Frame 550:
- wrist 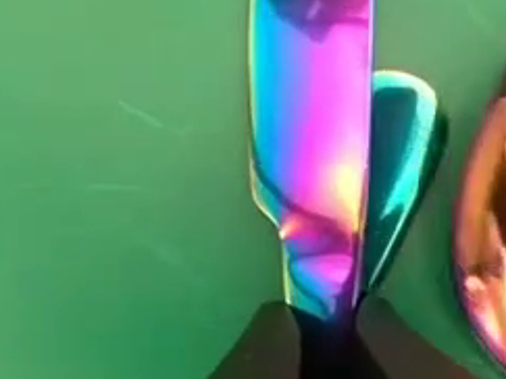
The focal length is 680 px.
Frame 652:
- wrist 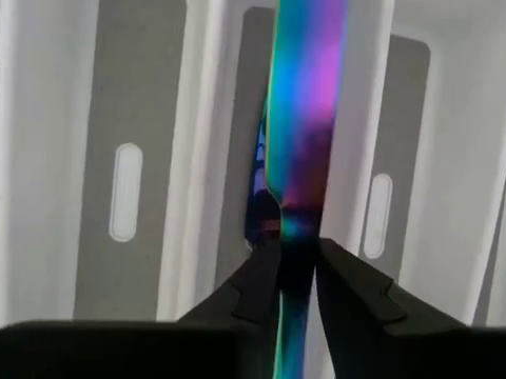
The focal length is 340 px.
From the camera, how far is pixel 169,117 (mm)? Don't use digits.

One hundred forty-seven millimetres.

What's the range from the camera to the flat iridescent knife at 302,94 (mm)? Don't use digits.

Eighty-eight millimetres.

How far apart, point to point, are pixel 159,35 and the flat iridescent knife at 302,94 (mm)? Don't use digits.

Eighty-six millimetres.

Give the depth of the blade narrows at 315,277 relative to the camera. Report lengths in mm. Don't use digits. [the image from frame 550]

Ninety-six millimetres.

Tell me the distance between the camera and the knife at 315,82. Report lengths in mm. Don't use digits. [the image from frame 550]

Ninety-eight millimetres.

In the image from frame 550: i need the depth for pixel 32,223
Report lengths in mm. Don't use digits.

One hundred ten millimetres.

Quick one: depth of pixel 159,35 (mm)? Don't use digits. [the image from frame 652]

One hundred forty-four millimetres.

